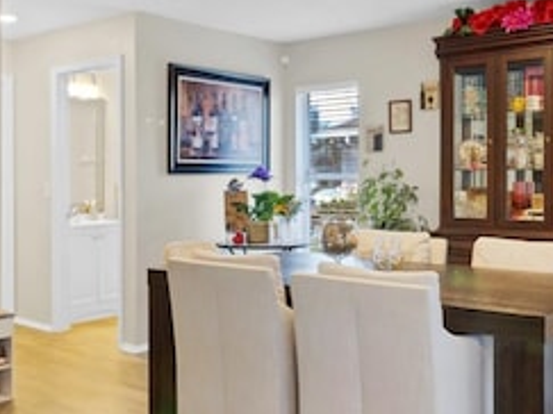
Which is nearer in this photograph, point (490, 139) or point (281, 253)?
point (281, 253)

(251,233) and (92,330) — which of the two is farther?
(92,330)

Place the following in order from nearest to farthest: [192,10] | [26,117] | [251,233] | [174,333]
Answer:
[174,333] < [251,233] < [192,10] < [26,117]

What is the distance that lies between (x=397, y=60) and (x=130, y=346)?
2.94m

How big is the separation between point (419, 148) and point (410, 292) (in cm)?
343

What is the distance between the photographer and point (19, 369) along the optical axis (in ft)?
15.6

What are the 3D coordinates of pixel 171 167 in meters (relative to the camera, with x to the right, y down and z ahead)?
(-0.76, -0.29, 5.31)

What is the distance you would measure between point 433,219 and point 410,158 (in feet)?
1.66

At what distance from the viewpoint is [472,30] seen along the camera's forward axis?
15.4ft

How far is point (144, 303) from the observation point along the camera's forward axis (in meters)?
5.14

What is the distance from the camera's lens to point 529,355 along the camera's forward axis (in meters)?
2.37

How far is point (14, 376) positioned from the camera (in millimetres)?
4549

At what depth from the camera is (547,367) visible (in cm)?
237

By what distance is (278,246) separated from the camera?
4.22 m

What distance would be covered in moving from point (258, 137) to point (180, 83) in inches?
39.1

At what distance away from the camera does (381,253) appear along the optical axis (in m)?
3.28

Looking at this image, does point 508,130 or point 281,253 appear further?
point 508,130

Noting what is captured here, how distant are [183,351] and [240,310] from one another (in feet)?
1.51

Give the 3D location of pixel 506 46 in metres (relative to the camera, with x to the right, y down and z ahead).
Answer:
(1.43, -1.01, 4.54)

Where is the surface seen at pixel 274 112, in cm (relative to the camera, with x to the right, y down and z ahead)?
(-2, -82, 629)

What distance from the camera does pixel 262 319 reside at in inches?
111

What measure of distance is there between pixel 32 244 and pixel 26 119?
1.03 meters

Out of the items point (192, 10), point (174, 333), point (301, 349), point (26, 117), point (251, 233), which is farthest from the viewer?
point (26, 117)
